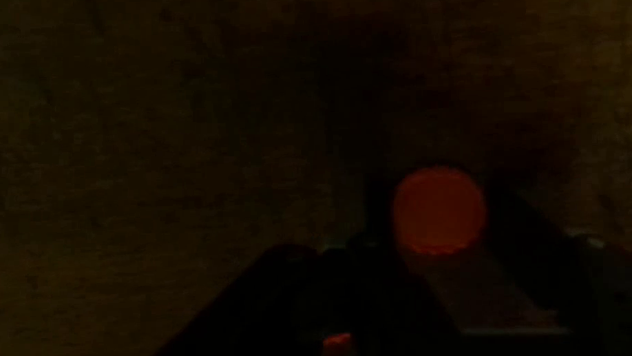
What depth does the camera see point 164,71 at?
15.3 centimeters.

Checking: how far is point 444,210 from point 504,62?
4.9 centimeters.

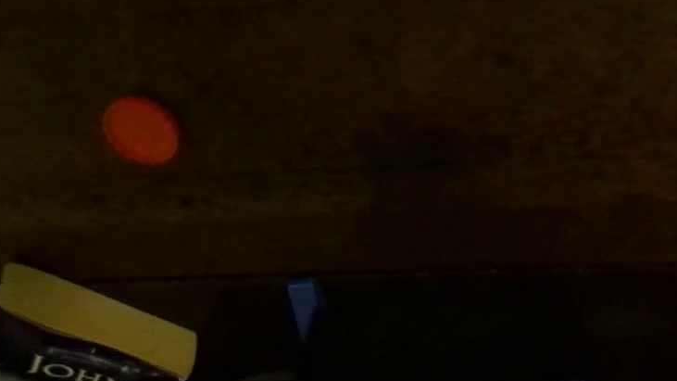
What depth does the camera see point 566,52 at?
25.1 centimeters.

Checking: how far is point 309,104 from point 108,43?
8.2 centimeters.

